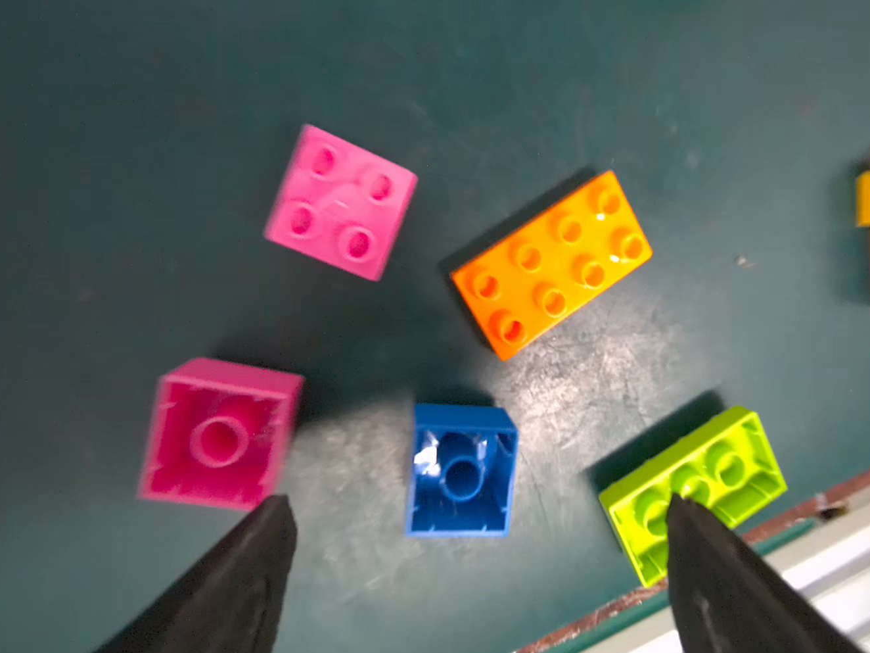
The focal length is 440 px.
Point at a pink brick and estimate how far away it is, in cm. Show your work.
Pixel: (343, 200)
Edge pixels: (283, 180), (399, 226)
Size in the image = √((399 - 283)² + (226 - 180)²) = 125 px
Real size ≈ 3.4 cm
Distance = focal length · real size / size in the image = 440 · 3.4 / 125 = 12.0 cm
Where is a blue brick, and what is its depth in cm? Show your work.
Pixel: (466, 438)
Edge pixels: (412, 468), (513, 477)
Size in the image = √((513 - 412)² + (477 - 468)²) = 101 px
Real size ≈ 3.2 cm
Distance = focal length · real size / size in the image = 440 · 3.2 / 101 = 13.9 cm
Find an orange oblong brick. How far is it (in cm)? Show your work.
Pixel: (522, 287)
Edge pixels: (475, 318), (634, 213)
Size in the image = √((634 - 475)² + (318 - 213)²) = 191 px
Real size ≈ 6.5 cm
Distance = focal length · real size / size in the image = 440 · 6.5 / 191 = 15.0 cm
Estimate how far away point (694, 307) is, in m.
0.17
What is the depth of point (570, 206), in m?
0.15
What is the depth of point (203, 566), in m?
0.07
